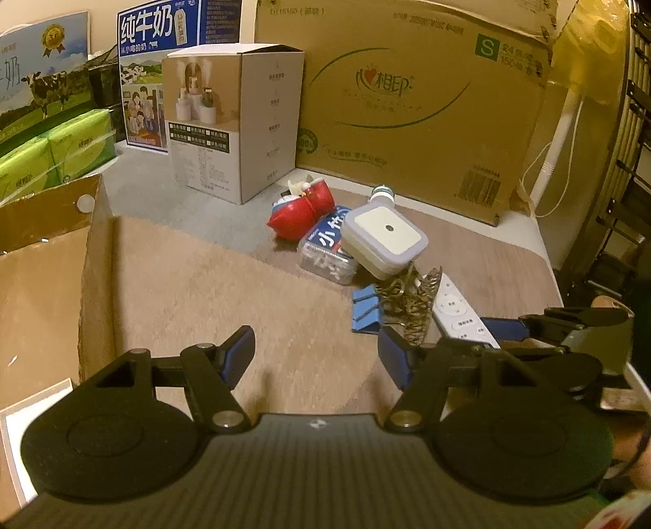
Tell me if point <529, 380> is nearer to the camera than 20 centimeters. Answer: Yes.
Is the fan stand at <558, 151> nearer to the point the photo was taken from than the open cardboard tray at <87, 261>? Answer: No.
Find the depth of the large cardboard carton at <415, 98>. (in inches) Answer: Depth: 12.7 inches.
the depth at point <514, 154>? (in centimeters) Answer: 31.3 centimeters, roughly.
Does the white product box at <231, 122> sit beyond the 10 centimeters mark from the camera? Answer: Yes.
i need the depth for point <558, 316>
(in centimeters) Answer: 18.1 centimeters from the camera.
